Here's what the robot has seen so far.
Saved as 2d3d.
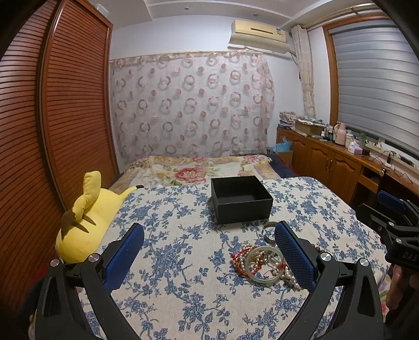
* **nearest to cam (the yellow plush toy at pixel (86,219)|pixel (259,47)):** yellow plush toy at pixel (86,219)
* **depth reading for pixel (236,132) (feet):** 7.3
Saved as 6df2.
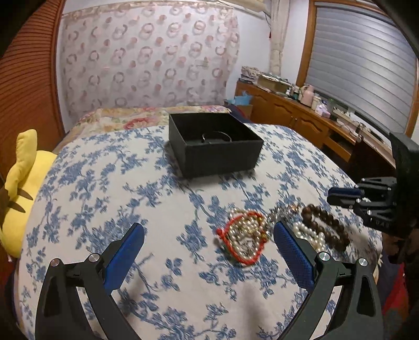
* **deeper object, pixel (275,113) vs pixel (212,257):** pixel (275,113)
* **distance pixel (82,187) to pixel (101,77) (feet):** 6.5
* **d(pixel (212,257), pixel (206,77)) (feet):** 7.2
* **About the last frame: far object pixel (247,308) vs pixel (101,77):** pixel (101,77)
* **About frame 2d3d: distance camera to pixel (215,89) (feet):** 6.3
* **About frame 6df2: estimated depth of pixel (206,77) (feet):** 6.0
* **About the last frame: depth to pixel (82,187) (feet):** 0.6
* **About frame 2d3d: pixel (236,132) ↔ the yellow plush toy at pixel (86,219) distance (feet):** 6.9
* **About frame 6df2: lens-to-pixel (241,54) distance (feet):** 5.7
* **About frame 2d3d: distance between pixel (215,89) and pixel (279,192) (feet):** 6.3
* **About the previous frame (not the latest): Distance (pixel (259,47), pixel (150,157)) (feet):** 7.1
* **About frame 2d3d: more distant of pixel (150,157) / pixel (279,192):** pixel (150,157)
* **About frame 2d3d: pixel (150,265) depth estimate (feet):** 0.8
